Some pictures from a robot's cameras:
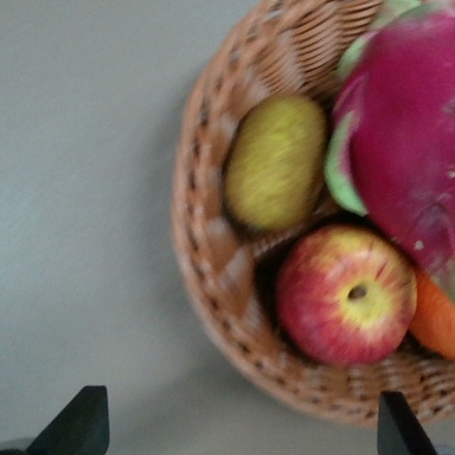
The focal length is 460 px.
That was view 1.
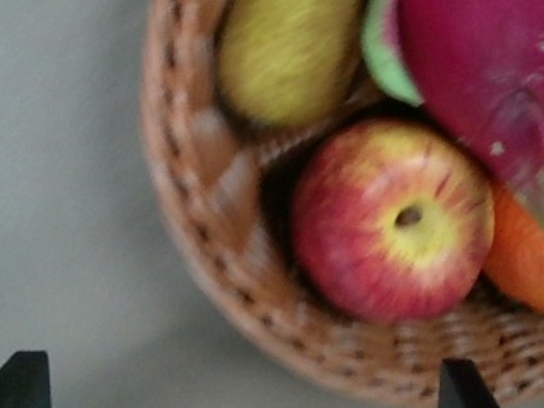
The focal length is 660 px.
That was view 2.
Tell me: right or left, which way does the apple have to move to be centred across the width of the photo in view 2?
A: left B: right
A: left
